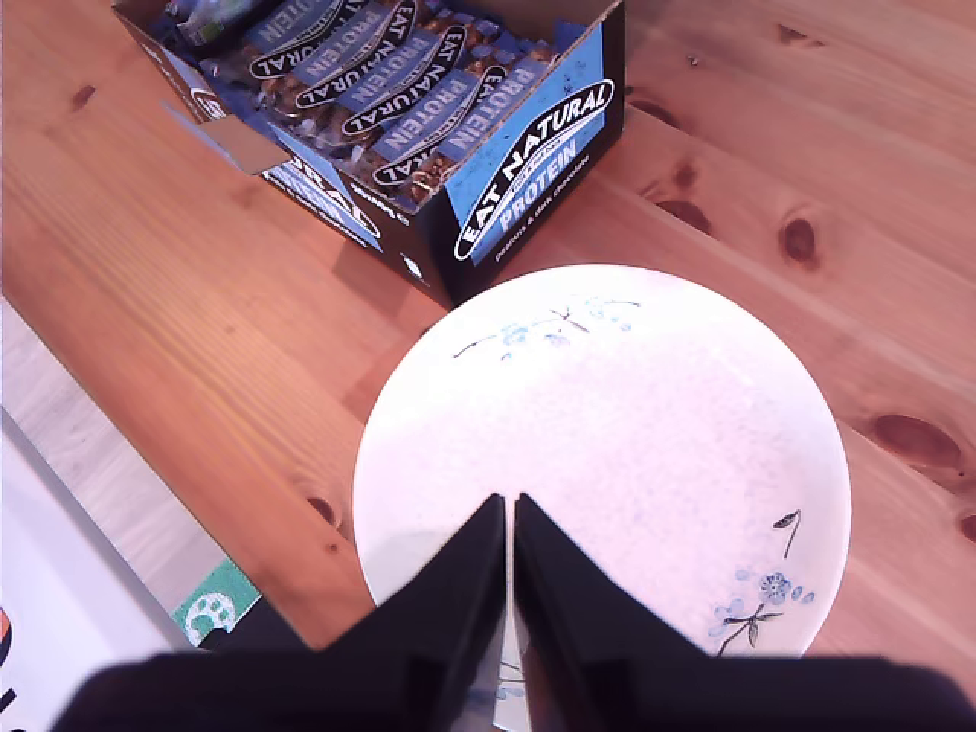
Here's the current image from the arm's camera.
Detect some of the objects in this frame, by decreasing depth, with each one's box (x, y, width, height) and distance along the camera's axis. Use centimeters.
1. cardboard snack box: [113, 0, 512, 307]; 30.8 cm
2. white floral plate: [354, 265, 497, 389]; 30.5 cm

